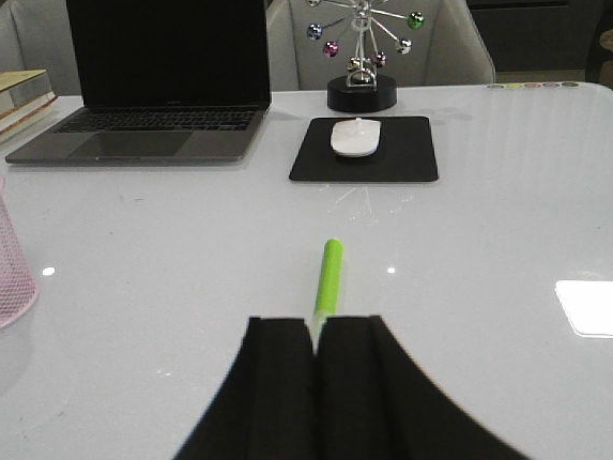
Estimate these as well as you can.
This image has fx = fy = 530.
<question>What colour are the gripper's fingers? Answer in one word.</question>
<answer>Black</answer>
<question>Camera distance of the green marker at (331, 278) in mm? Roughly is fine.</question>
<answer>399</answer>
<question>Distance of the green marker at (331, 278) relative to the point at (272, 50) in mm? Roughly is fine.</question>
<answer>699</answer>
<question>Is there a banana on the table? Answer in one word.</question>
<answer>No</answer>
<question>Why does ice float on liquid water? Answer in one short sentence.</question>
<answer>Ice floats because it is less dense than liquid water.</answer>
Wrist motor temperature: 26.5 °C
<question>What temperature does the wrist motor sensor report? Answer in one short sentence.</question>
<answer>The wrist motor sensor reports 26.5 °C.</answer>
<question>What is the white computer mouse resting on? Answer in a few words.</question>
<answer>A black mouse pad</answer>
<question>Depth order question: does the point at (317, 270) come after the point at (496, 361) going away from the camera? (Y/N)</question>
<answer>Y</answer>
